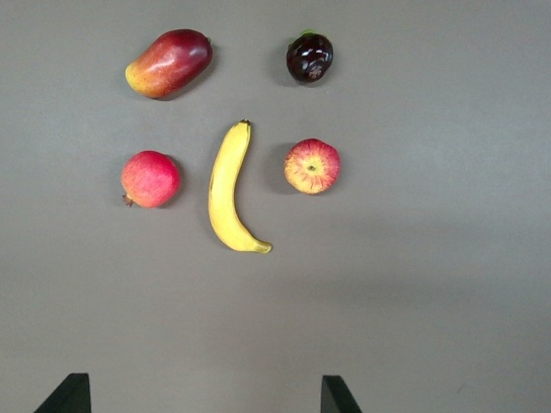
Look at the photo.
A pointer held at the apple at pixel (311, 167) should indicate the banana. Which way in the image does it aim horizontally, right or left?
left
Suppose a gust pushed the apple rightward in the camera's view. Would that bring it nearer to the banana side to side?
no
